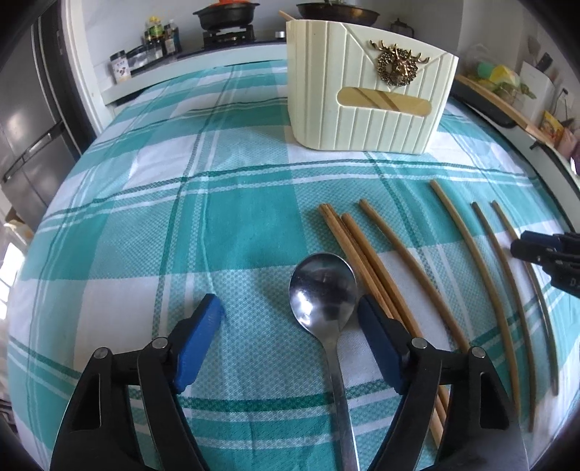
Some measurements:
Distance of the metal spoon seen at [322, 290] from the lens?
10.7 centimeters.
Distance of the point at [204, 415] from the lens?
8.2 centimeters.
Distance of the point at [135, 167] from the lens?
20.2 centimeters.
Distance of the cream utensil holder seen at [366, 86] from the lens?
14.5 centimeters.
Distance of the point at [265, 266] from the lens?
13.3 centimeters.
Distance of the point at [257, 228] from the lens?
14.9 centimeters.
